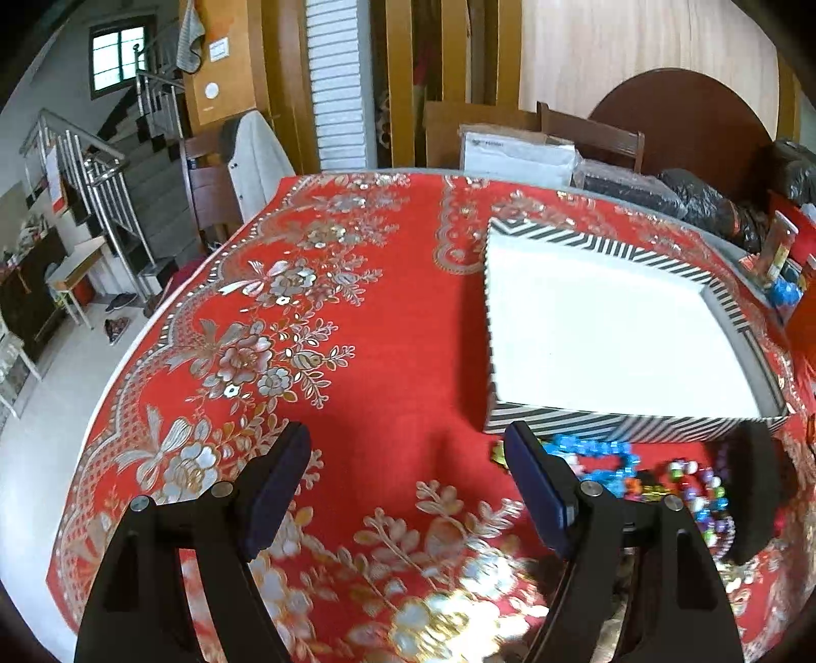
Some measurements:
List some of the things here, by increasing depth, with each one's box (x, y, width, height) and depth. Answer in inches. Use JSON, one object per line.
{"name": "blue beaded bracelet", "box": [542, 435, 99, 63], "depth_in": 6.1}
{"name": "clear plastic package", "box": [574, 159, 112, 60], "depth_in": 20.3}
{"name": "clear plastic package", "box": [459, 124, 121, 64], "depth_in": 22.1}
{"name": "wooden chair", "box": [538, 101, 107, 72], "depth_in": 26.9}
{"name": "wooden chair", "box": [423, 101, 120, 68], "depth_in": 31.9}
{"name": "white jacket", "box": [228, 110, 67, 113], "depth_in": 32.1}
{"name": "wooden chair", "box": [182, 130, 61, 118], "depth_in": 36.6}

